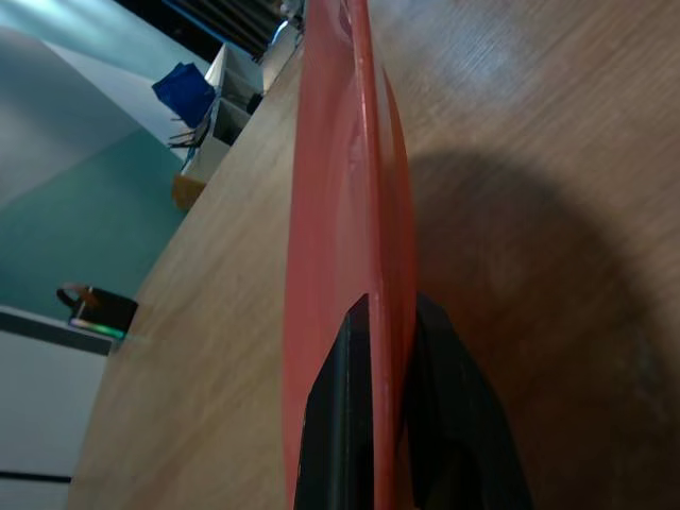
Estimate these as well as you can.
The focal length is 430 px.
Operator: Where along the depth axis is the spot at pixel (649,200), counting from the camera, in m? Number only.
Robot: 0.116
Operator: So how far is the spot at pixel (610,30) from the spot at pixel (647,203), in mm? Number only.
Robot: 70
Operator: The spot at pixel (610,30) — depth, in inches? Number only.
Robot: 5.8
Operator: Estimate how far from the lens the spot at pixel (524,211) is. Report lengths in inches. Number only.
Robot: 5.8
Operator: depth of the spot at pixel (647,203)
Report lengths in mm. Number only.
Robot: 116
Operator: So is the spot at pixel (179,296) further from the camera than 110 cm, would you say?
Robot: no
